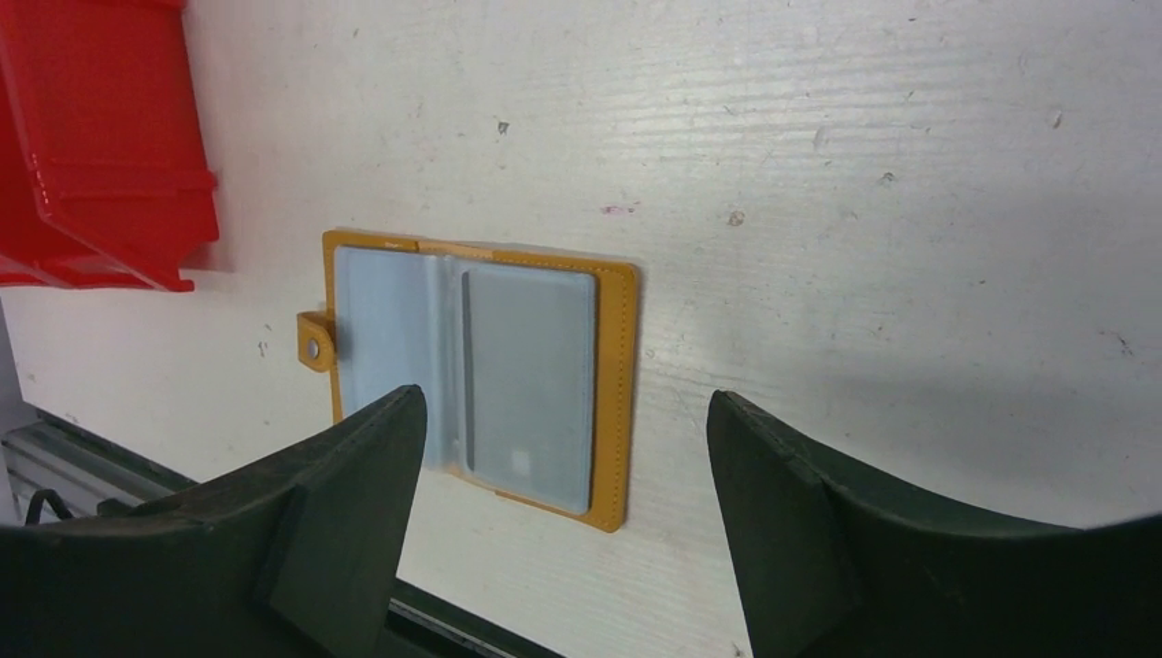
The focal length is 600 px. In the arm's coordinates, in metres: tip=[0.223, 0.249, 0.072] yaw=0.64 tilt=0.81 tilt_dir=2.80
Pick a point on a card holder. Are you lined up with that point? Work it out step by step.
Card holder: at (502, 328)
Spot straight below the gripper: (664, 342)
Offset right in the image ≈ -0.066 m
Offset up in the image ≈ -0.002 m
Image right, in the arm's axes = (cos(yaw), sin(yaw)) = (cos(0.64), sin(0.64)) = (0.802, 0.597)
Image up, in the arm's axes = (-sin(yaw), cos(yaw)) = (-0.597, 0.802)
Move = offset right × image right + offset up × image up = -0.066 × (0.802, 0.597) + (-0.002) × (-0.597, 0.802) = (-0.052, -0.041) m
Target = tip + move = (0.223, 0.249) + (-0.052, -0.041) = (0.171, 0.208) m
Length of the move = √((-0.052)² + (-0.041)²) = 0.066 m
Lined up (within 0.02 m)? 0.066 ≥ 0.02, so no
